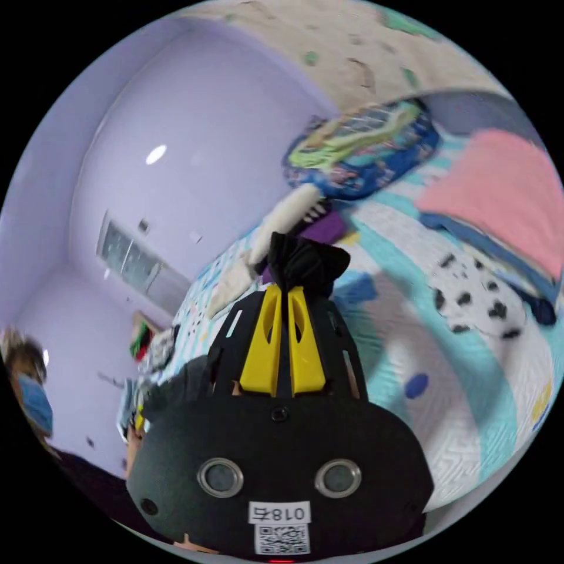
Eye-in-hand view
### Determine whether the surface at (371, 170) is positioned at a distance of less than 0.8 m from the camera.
yes

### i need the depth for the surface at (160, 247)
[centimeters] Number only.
145.2

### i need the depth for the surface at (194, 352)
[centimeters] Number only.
63.6

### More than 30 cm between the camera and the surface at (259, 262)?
yes

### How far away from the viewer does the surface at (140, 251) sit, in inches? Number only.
57.2

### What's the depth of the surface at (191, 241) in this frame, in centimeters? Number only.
145.9

